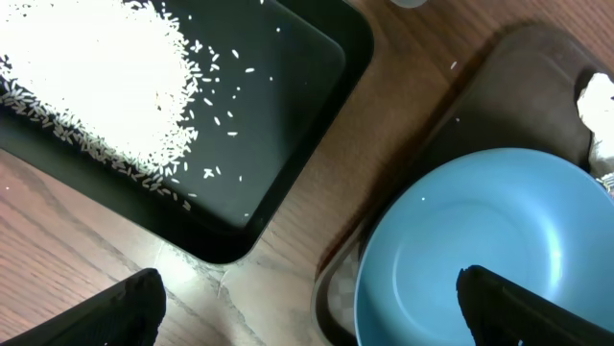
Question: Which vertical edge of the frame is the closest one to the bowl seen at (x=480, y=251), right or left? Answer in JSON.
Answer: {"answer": "right"}

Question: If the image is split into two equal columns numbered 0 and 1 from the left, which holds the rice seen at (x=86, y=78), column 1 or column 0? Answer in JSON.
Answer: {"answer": "column 0"}

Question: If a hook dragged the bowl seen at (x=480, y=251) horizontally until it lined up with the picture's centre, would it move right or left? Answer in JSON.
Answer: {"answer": "left"}

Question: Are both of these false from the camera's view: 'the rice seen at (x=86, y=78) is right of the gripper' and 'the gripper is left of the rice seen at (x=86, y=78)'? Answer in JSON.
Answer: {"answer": "yes"}

